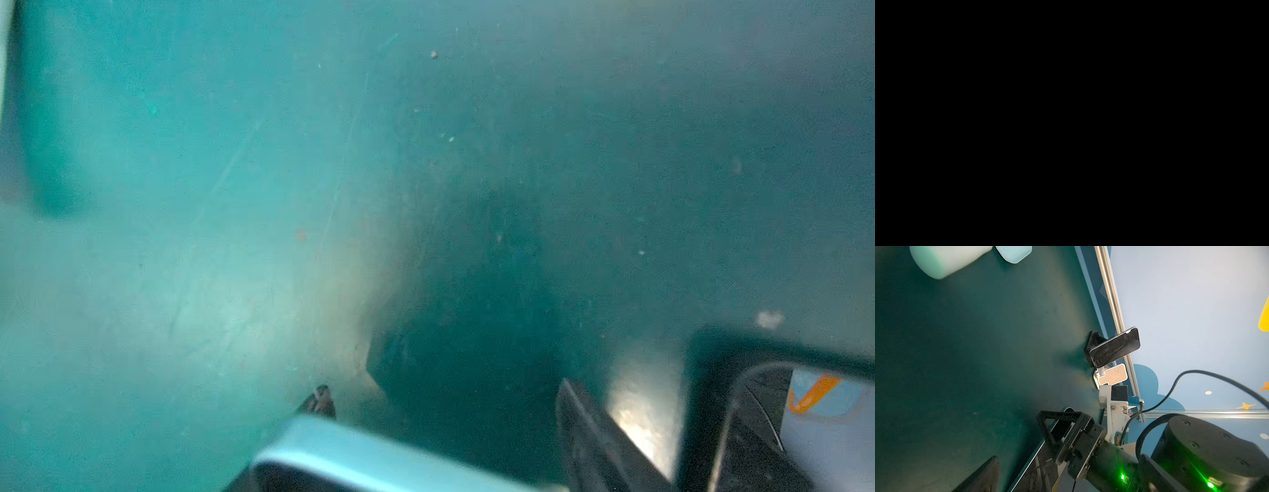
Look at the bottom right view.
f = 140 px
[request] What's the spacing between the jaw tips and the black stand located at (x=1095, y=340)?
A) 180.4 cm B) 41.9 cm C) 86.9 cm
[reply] B
